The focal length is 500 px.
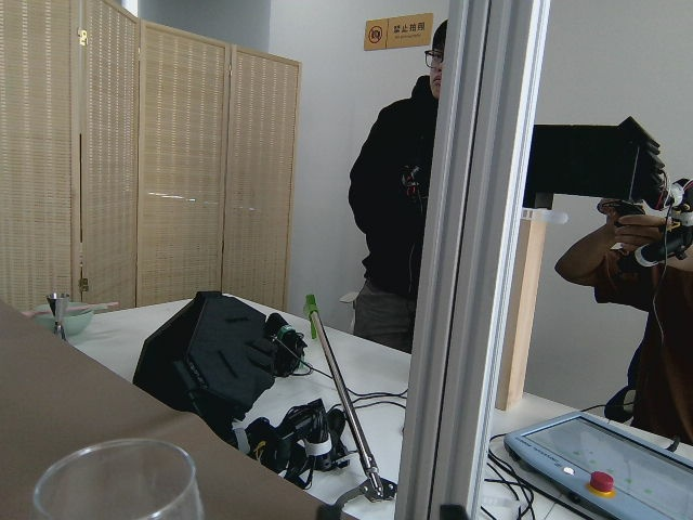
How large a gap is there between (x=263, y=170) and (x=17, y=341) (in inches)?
66.35

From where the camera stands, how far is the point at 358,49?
2.712 m

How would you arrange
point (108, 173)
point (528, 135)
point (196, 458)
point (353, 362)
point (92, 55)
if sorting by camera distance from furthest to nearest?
point (108, 173) → point (92, 55) → point (353, 362) → point (196, 458) → point (528, 135)

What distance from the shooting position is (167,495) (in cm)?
22.3

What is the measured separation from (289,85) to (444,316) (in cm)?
229.5

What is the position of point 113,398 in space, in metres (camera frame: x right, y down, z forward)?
(-0.323, 0.193, 0.690)

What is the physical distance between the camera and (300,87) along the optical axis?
2496 millimetres

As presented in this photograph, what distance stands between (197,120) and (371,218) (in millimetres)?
1086

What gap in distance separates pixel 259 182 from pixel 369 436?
1.781 meters

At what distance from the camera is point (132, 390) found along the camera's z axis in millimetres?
716

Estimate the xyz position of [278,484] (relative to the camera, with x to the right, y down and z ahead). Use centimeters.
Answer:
(-7.3, 24.0, 53.1)

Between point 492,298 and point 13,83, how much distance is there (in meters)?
1.709

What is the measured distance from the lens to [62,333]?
1125 millimetres

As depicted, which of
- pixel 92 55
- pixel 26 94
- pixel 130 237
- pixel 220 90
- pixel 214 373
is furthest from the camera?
pixel 220 90

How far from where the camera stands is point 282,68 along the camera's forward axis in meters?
2.410

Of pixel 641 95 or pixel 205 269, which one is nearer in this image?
pixel 641 95

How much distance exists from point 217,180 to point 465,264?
206.0cm

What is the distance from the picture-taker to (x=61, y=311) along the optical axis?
111.3 centimetres

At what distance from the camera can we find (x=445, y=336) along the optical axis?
0.371 metres

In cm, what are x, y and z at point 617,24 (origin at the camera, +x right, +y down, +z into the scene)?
(104.3, -90.4, 192.7)

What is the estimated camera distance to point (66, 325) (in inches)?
45.02

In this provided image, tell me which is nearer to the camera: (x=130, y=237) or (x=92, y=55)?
(x=92, y=55)
